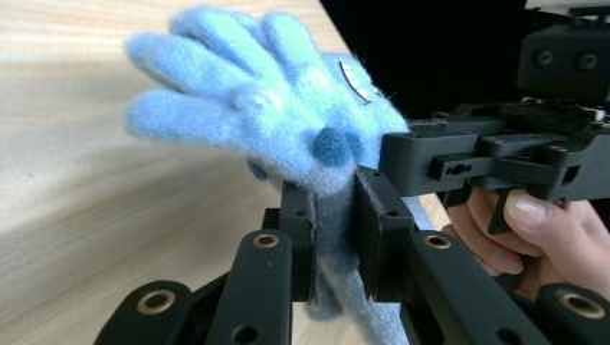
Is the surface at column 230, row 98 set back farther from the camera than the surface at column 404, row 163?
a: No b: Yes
a

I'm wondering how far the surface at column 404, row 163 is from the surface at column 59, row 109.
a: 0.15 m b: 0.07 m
a

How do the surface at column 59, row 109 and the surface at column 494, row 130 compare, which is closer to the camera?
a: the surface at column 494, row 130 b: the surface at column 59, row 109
b

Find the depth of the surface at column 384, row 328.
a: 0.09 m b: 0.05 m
a

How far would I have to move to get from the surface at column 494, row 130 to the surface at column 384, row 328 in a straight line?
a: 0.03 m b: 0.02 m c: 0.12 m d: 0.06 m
c

